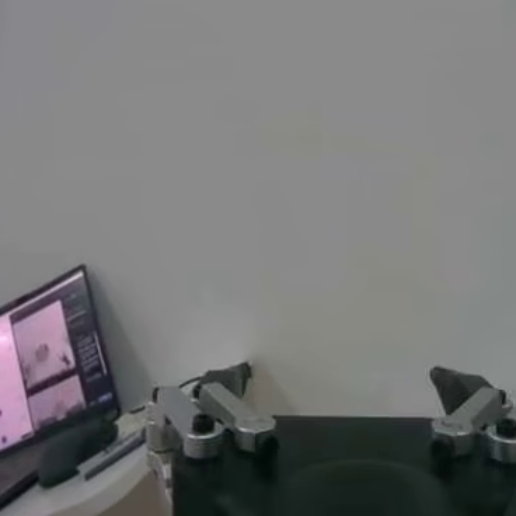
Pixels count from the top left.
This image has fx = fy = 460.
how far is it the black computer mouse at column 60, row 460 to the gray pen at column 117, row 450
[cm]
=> 6.9 cm
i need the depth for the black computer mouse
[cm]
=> 45.8 cm
